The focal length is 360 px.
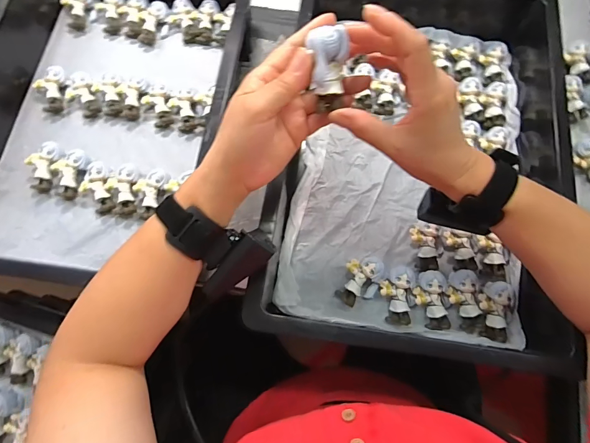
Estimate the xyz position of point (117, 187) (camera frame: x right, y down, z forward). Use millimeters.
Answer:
(-206, -40, 414)

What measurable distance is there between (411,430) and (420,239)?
0.195m

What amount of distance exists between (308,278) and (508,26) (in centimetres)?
41.8

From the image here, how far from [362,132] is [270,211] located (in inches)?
4.73

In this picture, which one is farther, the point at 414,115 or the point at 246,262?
the point at 246,262

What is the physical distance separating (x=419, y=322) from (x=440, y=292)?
0.135ft

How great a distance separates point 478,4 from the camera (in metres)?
0.472

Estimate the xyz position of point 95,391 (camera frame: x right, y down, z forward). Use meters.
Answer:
(-0.139, 0.118, 0.247)

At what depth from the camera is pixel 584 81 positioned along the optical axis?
0.451 meters

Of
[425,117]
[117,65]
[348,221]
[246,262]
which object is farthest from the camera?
[117,65]

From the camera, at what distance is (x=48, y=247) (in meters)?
0.416

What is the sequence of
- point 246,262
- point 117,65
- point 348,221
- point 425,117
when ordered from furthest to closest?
point 117,65
point 348,221
point 246,262
point 425,117

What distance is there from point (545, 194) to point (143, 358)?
0.349 m

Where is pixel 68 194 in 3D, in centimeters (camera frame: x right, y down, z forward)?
(-26.9, -3.2, 42.3)

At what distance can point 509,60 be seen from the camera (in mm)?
457

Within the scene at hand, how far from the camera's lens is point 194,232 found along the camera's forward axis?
0.896 ft

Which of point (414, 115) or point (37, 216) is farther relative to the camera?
point (37, 216)

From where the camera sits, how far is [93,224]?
424 mm

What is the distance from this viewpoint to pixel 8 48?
0.468 meters

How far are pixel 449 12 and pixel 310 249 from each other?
0.373 meters

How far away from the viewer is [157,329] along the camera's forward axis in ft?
0.971

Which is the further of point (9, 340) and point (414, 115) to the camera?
point (9, 340)

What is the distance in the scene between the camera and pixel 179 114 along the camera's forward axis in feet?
1.480
